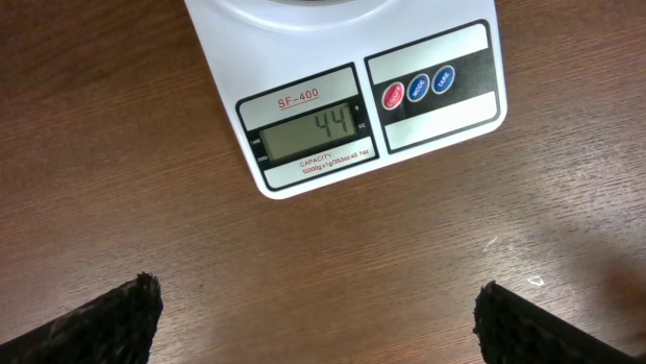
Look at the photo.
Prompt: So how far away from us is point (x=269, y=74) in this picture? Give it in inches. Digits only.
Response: 7.0

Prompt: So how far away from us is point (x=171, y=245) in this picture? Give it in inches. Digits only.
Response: 8.8

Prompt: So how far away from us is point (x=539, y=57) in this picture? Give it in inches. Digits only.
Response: 8.0

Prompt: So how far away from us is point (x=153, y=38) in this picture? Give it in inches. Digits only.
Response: 7.7

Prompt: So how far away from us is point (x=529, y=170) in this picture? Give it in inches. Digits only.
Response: 8.6

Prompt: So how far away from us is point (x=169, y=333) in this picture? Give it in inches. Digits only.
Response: 9.3

